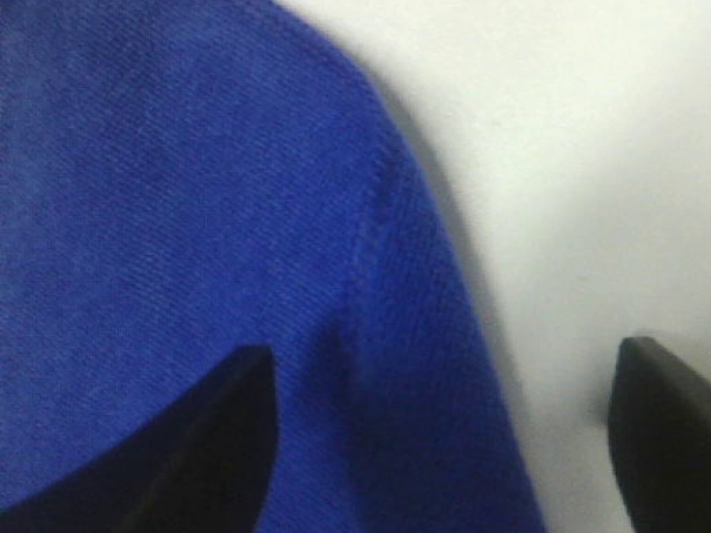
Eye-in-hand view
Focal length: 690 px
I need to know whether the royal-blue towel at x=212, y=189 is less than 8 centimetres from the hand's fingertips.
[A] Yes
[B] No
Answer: [A]
